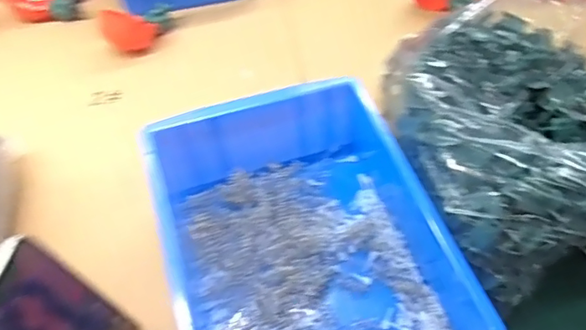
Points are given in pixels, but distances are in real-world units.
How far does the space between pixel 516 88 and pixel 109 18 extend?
1.732 feet

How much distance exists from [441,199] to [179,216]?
241mm

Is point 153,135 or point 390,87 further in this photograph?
point 390,87

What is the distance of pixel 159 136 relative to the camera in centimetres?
49.7

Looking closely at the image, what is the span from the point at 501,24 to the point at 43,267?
0.466 m

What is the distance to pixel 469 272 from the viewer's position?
0.367 m

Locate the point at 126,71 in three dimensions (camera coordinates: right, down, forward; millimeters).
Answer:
(-201, -114, 715)

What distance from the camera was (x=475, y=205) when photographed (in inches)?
16.48

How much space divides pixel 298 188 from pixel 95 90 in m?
0.319

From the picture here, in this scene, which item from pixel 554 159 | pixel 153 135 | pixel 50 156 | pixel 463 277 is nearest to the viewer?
pixel 463 277

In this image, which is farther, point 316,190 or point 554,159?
point 316,190

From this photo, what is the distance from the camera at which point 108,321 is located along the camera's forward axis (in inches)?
16.48

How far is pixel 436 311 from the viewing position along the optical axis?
1.381ft

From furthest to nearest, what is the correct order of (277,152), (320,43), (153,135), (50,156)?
(320,43) > (50,156) > (277,152) > (153,135)

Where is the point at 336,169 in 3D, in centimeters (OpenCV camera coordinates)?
(4.7, 0.5, 54.3)

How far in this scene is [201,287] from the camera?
1.522 feet

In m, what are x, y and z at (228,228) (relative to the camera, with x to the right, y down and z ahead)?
(-0.055, 0.058, 0.493)

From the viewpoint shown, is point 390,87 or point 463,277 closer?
point 463,277

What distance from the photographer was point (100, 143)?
637mm

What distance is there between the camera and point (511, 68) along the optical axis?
0.509 m

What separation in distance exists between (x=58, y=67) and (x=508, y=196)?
586 millimetres

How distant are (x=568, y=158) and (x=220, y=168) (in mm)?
319

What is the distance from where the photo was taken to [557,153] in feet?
1.370
